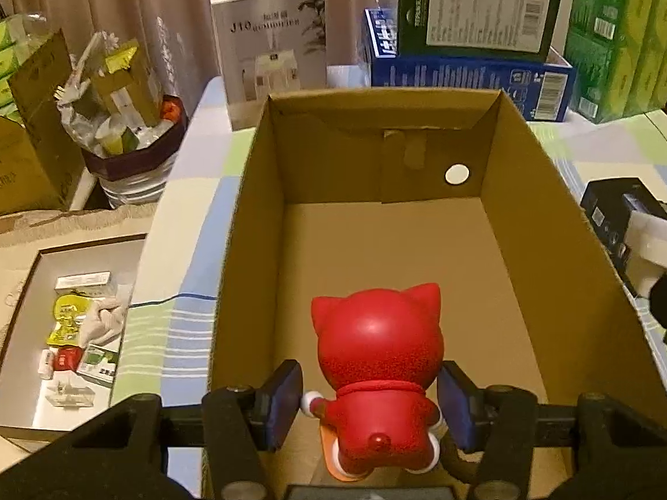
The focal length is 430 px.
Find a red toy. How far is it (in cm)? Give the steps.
Position in the image: (381, 343)
Endpoints: (372, 289), (372, 470)
Size in the image = 470 - 289 = 181 px
True size ≈ 6.0 cm
Distance = focal length * true size / size in the image = 430 * 6.0 / 181 = 14.3 cm
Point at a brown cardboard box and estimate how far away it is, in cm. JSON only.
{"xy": [14, 165], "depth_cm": 74.7}
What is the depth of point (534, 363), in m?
0.319
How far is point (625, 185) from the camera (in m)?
0.406
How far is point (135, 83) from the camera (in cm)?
84.3
